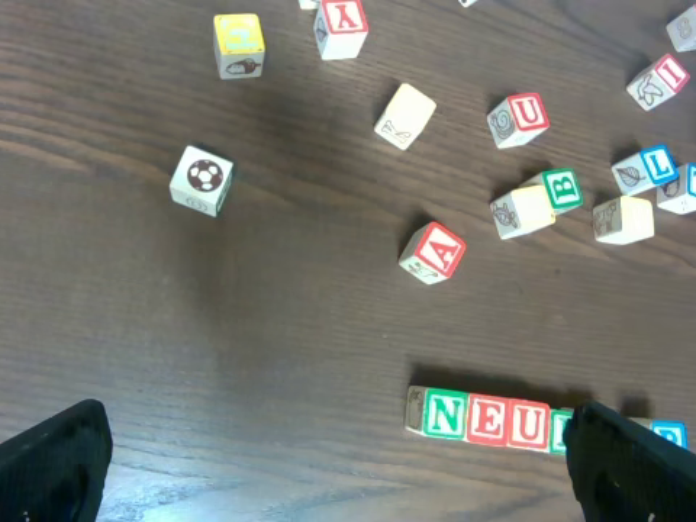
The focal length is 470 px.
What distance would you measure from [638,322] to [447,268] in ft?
0.622

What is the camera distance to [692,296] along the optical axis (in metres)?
0.409

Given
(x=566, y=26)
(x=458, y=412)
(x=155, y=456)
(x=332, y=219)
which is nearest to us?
(x=155, y=456)

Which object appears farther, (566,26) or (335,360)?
(566,26)

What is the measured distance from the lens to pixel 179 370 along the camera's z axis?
0.290 metres

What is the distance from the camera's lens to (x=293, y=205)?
13.04 inches

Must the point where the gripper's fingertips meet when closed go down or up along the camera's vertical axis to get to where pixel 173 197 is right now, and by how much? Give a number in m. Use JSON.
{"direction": "up", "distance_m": 0.075}

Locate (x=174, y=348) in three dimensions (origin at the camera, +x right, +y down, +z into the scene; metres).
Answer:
(-0.109, 0.055, 0.292)

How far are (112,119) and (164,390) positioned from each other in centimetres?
18.2

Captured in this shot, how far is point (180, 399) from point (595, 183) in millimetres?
369

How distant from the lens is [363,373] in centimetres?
32.0

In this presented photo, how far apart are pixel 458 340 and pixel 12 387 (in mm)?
286

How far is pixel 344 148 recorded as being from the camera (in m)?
0.351

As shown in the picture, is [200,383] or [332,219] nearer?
[200,383]

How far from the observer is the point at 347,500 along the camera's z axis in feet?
0.987

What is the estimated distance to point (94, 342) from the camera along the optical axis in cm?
28.0

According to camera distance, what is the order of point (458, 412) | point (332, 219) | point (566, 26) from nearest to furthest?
point (458, 412) → point (332, 219) → point (566, 26)

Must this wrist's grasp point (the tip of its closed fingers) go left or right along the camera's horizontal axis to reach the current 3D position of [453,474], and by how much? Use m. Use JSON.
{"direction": "right", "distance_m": 0.075}

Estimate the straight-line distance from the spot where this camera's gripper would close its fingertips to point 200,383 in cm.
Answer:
22.0

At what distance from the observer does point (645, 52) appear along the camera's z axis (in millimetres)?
457

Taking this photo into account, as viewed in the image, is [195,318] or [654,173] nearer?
[195,318]

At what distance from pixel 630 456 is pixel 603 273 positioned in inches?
13.96

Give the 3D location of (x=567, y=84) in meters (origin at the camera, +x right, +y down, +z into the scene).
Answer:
(0.195, -0.157, 0.422)

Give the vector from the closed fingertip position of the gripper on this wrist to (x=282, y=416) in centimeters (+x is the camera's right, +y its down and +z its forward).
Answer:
(-3.9, 6.6, 20.5)

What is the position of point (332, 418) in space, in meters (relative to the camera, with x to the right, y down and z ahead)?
(-0.010, 0.103, 0.309)

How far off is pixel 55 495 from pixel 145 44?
32.8 cm

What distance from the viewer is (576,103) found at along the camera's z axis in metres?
0.420
